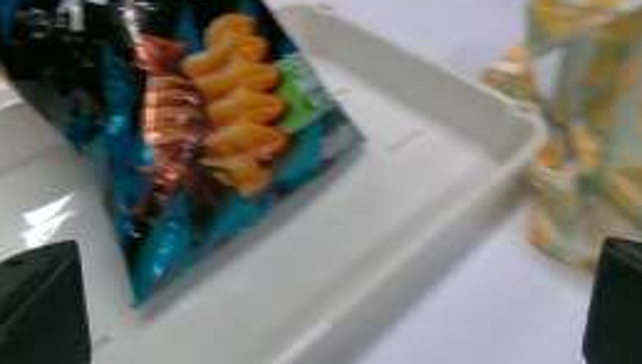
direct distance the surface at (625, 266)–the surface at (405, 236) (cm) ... 21.1
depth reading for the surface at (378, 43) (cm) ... 38.4
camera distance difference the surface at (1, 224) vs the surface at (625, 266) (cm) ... 17.8
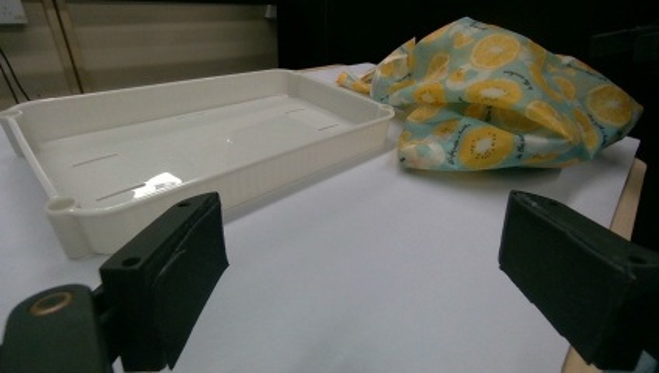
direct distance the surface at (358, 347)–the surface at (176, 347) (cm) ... 13.3
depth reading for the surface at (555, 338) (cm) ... 20.0
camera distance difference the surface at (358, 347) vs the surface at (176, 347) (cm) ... 11.2
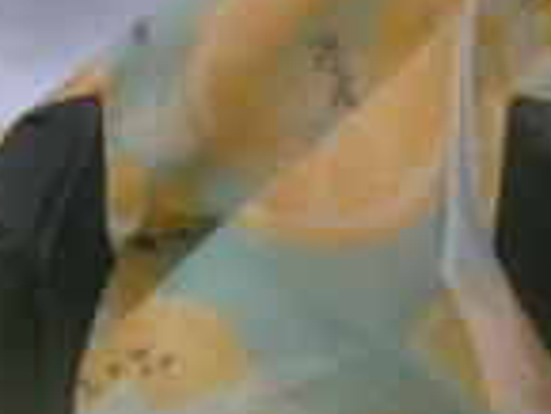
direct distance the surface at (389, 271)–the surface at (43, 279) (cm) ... 5.8
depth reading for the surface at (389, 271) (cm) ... 11.9
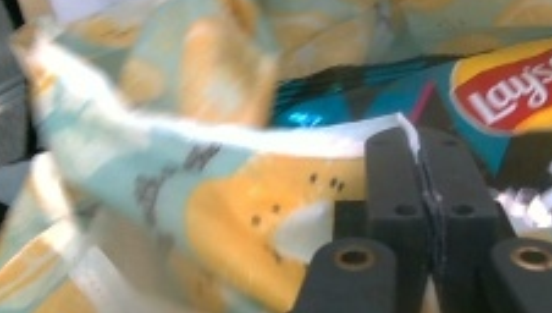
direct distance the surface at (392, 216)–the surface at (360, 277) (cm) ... 1.5
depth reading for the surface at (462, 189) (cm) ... 8.2
